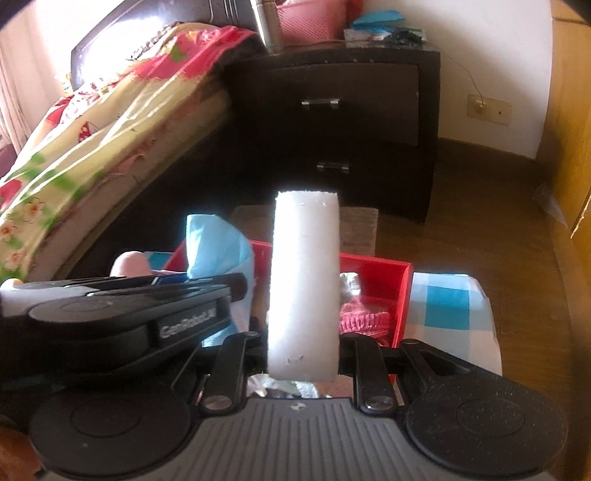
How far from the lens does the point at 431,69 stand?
0.414 metres

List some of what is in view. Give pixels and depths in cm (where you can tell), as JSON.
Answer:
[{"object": "white foam block", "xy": [305, 281]}, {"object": "open red plastic box", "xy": [403, 296], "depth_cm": 23.5}]

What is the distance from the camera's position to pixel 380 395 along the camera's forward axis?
6.0cm

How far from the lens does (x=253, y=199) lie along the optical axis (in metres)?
0.878

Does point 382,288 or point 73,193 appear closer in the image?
point 382,288

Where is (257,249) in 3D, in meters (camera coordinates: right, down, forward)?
(-0.047, -0.010, 0.318)

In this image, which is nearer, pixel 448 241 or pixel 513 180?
pixel 448 241

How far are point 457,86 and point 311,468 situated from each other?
1.042 meters

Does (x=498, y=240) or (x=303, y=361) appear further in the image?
(x=498, y=240)

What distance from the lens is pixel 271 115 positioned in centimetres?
65.4

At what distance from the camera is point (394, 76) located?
1.495 feet

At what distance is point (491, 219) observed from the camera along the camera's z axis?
2.304 feet

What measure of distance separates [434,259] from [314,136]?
44.4cm

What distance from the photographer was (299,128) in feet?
2.150

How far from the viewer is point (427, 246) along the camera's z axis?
0.685 meters

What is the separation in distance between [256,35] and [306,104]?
0.314 m

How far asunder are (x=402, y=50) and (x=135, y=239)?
67.6cm

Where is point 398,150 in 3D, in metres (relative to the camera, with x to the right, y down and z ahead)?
(0.240, -0.256, 0.592)
